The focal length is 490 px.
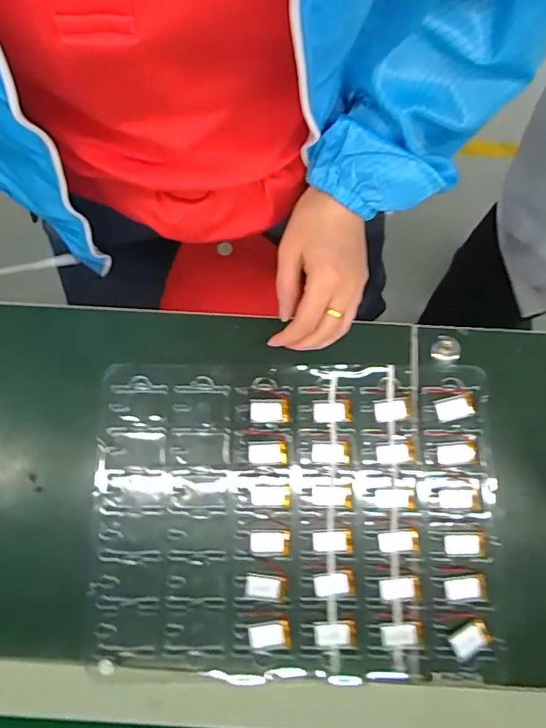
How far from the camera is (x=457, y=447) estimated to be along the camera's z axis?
1.375 feet

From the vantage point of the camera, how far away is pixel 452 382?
426mm

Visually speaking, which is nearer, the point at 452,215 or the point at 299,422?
the point at 299,422

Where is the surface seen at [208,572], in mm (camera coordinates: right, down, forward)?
(-54, 174, 406)

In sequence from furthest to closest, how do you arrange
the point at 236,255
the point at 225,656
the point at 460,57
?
the point at 236,255, the point at 225,656, the point at 460,57

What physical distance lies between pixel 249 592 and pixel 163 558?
0.250 feet

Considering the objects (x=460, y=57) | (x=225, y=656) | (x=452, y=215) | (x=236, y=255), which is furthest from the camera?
(x=452, y=215)

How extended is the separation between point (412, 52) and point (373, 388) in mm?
248

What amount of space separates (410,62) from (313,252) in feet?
0.432

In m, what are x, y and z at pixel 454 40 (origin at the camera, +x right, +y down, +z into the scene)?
(0.110, -0.196, 0.295)

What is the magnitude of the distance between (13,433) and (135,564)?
6.24 inches

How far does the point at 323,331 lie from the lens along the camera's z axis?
38.0 centimetres

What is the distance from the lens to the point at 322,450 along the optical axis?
42.1 cm

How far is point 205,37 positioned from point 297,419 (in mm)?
294

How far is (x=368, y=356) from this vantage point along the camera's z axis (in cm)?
45.4

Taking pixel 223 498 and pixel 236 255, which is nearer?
pixel 223 498

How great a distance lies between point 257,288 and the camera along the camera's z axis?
80.4 cm

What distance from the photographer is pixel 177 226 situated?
39.2cm

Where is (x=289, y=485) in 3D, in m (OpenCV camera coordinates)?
(0.014, 0.103, 0.417)

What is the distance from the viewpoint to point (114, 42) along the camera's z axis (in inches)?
7.48

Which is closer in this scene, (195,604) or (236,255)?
(195,604)

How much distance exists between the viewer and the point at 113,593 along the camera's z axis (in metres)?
0.400

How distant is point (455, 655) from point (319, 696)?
113 millimetres
